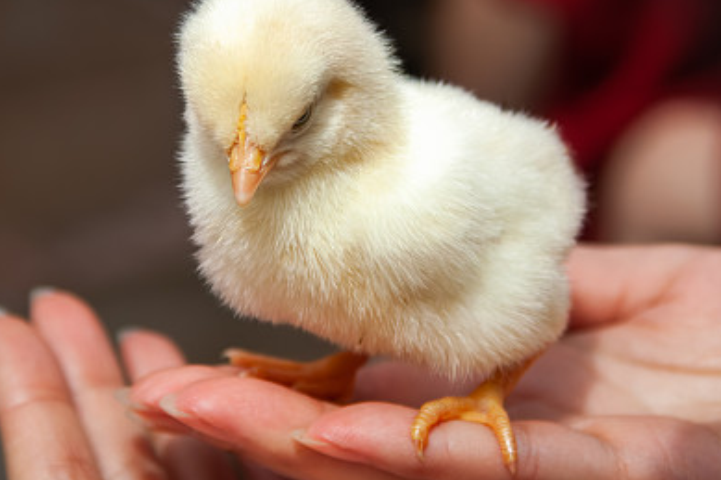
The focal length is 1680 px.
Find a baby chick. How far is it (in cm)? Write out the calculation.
Pixel: (367, 199)
Opposite edges: (189, 10), (527, 366)
Size in the image = √((527 − 189)² + (366 − 10)²) = 491 px
Physical size ≈ 8.3 cm
Depth = focal length × physical size ÷ size in the image = 1680 × 8.3 ÷ 491 = 28.4 cm
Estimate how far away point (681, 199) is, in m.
0.385
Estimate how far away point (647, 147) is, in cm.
40.4
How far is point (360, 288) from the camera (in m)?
0.283
